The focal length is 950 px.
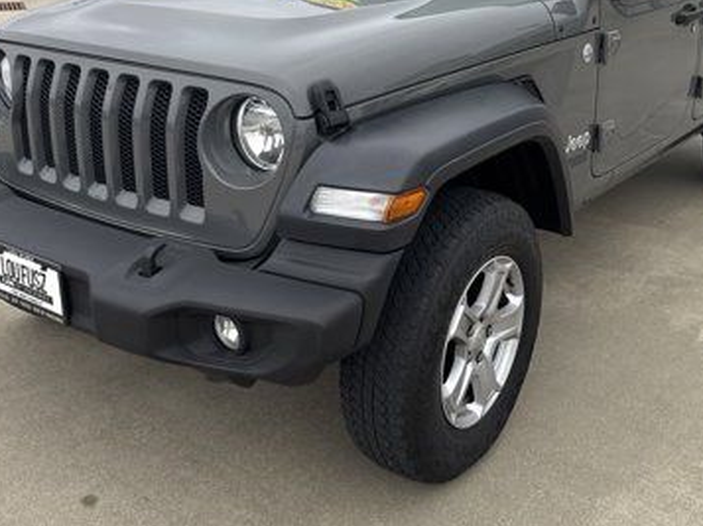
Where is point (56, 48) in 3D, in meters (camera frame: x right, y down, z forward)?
(-0.83, -0.61, 2.71)

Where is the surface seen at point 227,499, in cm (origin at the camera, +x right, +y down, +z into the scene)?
(-35, 66, 276)

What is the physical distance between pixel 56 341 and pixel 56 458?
76cm

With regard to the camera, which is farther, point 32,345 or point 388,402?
point 32,345

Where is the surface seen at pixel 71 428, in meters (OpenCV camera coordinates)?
(-0.87, 0.51, 3.09)

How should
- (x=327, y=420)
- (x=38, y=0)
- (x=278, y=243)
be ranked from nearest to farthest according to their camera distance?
(x=278, y=243)
(x=327, y=420)
(x=38, y=0)

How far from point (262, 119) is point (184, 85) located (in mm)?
222

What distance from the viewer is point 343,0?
2901 millimetres

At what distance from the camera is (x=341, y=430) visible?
10.0 ft

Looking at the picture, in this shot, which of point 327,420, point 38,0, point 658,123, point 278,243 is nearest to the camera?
point 278,243

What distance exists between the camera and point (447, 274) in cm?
242

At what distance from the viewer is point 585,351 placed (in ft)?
11.4

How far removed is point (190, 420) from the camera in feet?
10.2

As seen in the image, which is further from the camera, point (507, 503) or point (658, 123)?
point (658, 123)

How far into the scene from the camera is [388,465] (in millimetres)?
2620

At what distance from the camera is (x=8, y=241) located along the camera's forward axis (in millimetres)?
2655

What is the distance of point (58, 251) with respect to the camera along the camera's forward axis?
256cm

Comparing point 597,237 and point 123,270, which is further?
point 597,237

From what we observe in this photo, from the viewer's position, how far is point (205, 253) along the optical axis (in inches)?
95.6

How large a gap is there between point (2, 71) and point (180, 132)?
2.87ft

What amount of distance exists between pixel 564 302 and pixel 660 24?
1.18 m

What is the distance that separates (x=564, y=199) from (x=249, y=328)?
1.21 metres

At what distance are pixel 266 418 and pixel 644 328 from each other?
5.00 feet
